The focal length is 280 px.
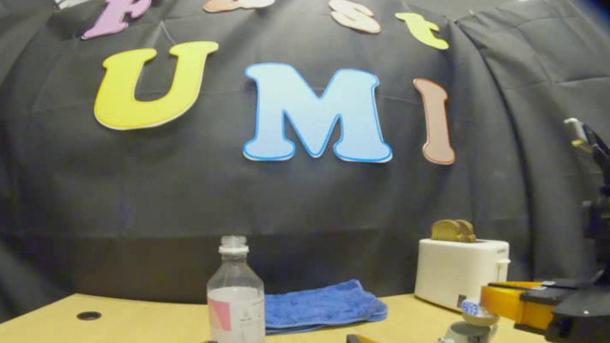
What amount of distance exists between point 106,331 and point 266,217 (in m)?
0.468

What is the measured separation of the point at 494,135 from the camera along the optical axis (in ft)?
3.045

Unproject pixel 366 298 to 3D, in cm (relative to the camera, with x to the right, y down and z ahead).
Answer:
(14.8, 31.6, 54.4)

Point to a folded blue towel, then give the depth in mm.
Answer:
(322, 306), 520 mm

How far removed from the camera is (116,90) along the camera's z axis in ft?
2.069

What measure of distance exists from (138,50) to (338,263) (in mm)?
942

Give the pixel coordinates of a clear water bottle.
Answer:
(237, 317)

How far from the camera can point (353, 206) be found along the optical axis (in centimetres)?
70.2

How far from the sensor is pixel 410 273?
0.704 m

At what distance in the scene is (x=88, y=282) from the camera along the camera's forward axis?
497 mm

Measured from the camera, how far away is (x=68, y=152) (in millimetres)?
555

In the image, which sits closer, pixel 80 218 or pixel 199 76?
pixel 80 218

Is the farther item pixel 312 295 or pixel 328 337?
pixel 312 295

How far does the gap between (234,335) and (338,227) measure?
47.3 centimetres

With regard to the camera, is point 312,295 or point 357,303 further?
point 312,295

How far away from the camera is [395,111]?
812 mm

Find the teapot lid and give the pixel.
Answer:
(471, 309)

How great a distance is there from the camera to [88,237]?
523 mm

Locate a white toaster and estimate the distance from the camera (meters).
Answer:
(461, 272), 0.506 meters

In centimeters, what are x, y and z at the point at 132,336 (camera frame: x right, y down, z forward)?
(-31.3, 32.8, 33.7)

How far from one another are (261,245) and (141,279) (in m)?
0.322
